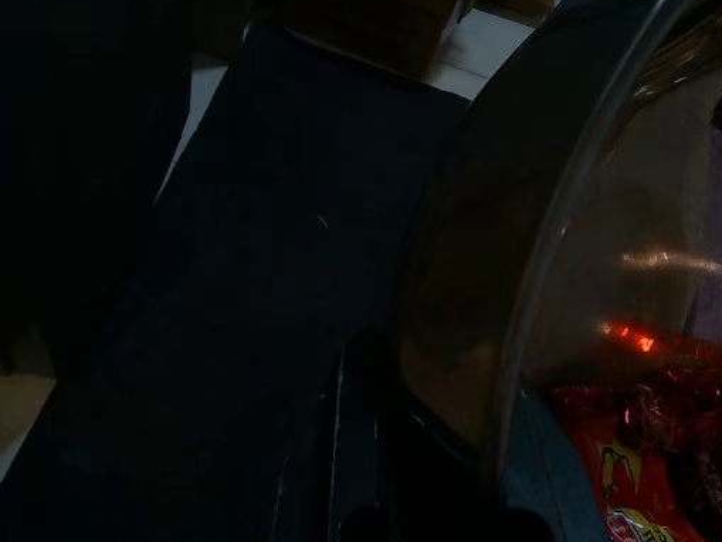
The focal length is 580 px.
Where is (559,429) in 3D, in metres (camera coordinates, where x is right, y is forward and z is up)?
(0.027, 0.077, -0.021)

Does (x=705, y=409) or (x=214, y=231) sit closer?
(x=705, y=409)

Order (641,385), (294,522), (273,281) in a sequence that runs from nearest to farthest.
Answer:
(294,522)
(641,385)
(273,281)

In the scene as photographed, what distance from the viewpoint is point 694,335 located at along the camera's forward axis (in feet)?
0.548

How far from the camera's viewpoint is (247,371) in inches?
31.67

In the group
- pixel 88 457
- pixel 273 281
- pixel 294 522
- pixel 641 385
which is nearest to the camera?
pixel 294 522

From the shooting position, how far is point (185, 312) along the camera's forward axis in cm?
82.7

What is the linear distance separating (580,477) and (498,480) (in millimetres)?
12

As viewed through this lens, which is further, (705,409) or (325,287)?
(325,287)

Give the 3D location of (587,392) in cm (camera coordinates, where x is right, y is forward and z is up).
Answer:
(5.7, 14.5, -3.0)

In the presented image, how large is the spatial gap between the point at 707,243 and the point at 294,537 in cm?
15.0

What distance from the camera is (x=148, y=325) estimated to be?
80.7cm

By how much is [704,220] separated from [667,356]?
40mm

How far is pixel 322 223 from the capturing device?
37.58 inches

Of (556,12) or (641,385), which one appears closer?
(556,12)

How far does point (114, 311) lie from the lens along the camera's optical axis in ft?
2.637

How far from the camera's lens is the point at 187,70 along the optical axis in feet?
2.882

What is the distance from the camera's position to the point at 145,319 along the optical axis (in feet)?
2.659

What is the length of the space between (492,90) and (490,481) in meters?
0.054

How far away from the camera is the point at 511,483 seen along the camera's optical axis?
69 mm

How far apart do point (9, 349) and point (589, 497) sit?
72.4 centimetres

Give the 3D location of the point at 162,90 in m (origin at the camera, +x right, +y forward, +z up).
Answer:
(-0.279, 0.790, 0.253)

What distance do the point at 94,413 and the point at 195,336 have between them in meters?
0.160
